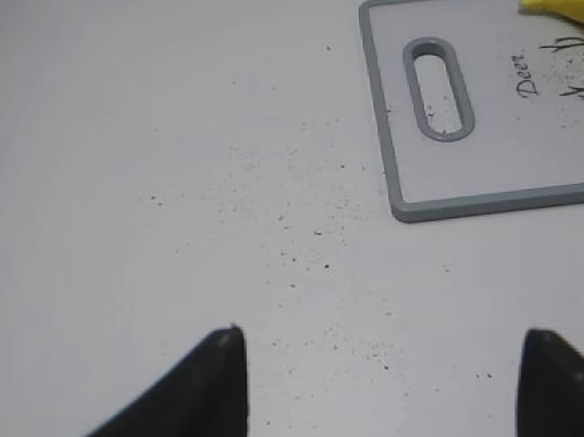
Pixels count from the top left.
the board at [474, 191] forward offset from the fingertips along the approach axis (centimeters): 29
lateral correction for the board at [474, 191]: right
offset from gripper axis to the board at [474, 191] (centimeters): right 6, down 7
